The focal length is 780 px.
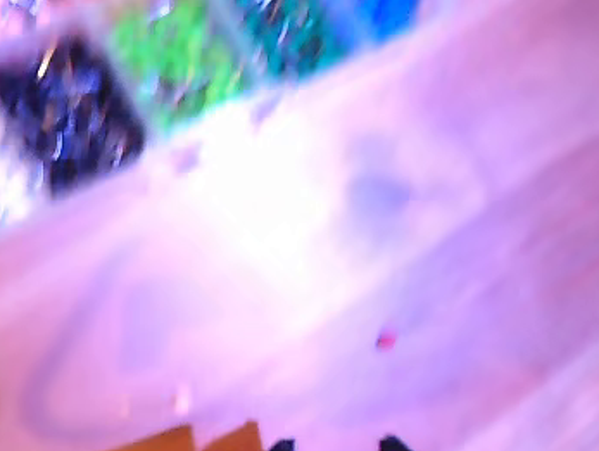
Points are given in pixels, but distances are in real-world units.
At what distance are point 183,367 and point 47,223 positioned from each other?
41 mm

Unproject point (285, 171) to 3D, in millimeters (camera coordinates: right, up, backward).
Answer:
(-3, 12, -176)

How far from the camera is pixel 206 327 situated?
170mm

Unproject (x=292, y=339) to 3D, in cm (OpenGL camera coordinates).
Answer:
(-0.2, -2.6, -17.5)

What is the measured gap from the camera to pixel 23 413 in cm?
16.0

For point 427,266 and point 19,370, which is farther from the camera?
point 427,266

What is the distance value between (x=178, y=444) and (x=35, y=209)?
0.058 metres

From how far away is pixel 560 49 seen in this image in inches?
7.66

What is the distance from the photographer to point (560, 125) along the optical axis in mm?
194

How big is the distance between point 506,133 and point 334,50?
4.8cm

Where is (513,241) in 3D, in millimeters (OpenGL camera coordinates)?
(52, -4, -190)

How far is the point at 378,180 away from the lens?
18.1 centimetres

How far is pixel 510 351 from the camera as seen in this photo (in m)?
0.189

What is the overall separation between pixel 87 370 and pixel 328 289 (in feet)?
0.183

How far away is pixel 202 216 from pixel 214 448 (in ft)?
0.168

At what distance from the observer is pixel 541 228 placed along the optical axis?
19.2 cm

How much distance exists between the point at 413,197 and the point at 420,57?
0.032 m

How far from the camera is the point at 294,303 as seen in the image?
0.575ft

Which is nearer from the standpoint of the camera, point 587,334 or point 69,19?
point 69,19

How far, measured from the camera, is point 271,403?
173mm

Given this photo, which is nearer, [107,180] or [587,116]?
[107,180]
